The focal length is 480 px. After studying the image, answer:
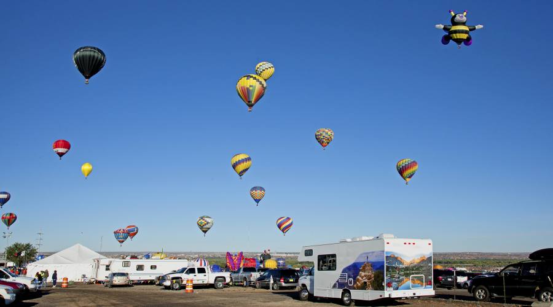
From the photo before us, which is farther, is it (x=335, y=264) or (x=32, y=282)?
(x=32, y=282)

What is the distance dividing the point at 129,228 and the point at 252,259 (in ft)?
92.1

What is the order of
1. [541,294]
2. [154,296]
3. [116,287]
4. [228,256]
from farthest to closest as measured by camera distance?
[228,256] > [116,287] > [154,296] > [541,294]

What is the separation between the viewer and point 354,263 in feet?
67.2

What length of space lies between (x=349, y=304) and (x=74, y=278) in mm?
42724

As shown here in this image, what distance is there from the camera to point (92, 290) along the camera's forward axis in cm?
3369

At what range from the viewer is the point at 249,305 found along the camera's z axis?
21.4 m

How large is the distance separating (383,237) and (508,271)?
6.96 m

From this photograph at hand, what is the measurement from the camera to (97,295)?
2792 cm

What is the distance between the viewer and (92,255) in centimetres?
5703

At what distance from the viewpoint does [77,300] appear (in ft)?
79.3

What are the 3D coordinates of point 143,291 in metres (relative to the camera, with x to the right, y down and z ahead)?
(-8.95, 9.32, 32.00)

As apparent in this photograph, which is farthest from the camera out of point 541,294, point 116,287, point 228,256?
point 228,256

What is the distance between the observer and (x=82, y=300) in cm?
2412

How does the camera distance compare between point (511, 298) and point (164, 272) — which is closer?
point (511, 298)

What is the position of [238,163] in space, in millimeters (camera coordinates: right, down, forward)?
(-4274, 1077, 53812)

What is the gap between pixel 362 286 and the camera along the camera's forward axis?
1986 cm

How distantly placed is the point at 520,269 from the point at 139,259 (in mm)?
32205

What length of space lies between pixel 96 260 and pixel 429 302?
35.2 m

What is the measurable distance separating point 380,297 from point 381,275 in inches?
33.0

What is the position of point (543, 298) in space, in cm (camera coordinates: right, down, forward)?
(1034, 560, 1842)

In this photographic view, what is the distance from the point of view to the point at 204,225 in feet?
220
